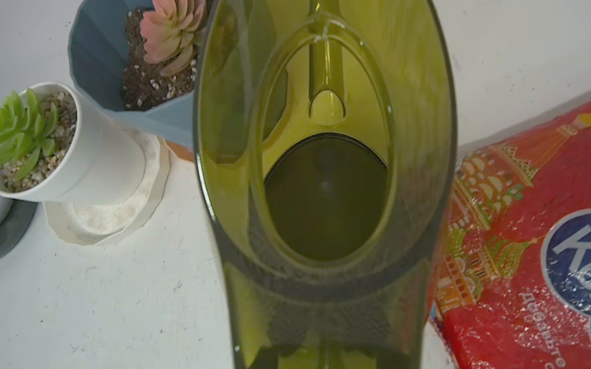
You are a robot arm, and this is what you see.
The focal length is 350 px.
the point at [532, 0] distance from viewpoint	28 cm.
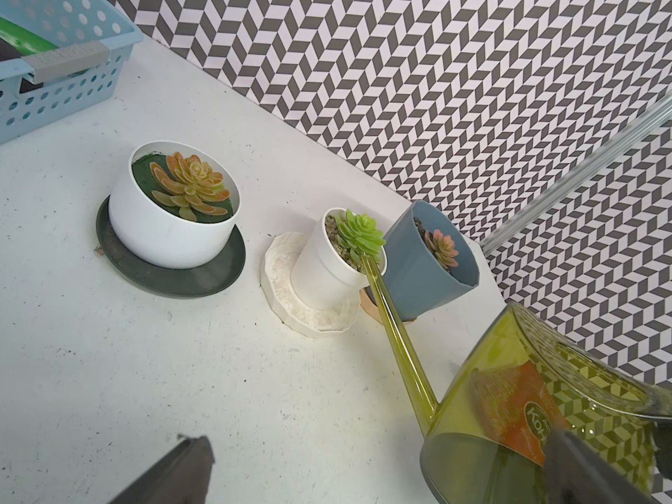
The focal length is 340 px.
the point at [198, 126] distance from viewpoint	48 cm.
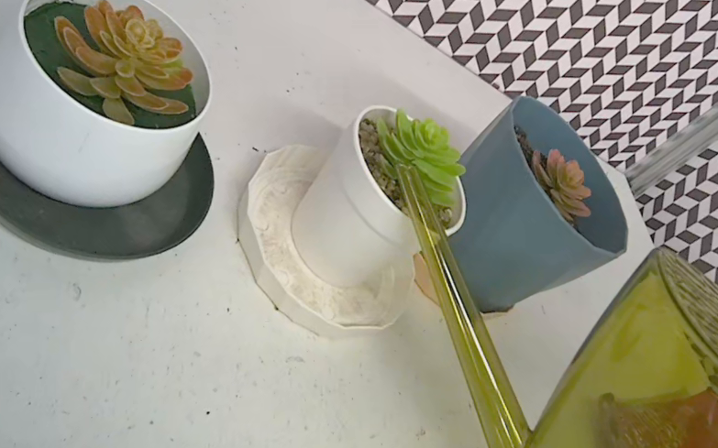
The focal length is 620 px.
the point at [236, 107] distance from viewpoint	46 cm.
